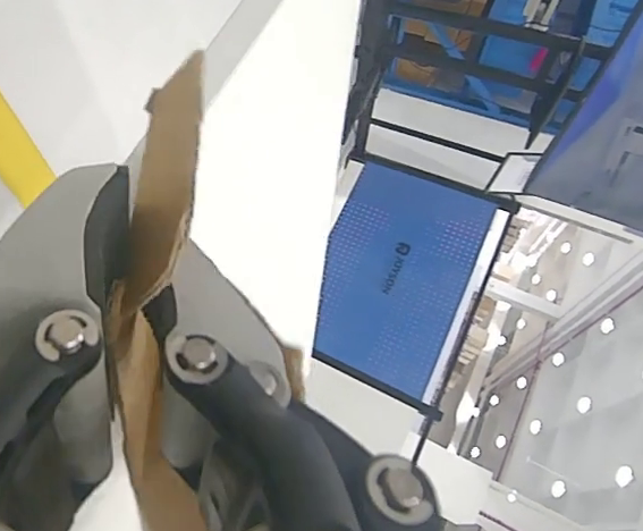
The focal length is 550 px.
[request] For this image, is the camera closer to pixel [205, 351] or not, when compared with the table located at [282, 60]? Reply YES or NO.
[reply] YES
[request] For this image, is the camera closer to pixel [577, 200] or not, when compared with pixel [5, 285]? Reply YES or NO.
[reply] NO
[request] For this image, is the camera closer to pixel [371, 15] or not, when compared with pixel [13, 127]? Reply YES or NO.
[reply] NO
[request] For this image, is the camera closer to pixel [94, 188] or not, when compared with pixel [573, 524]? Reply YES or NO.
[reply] YES
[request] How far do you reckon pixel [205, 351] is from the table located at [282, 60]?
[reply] 16.1 cm
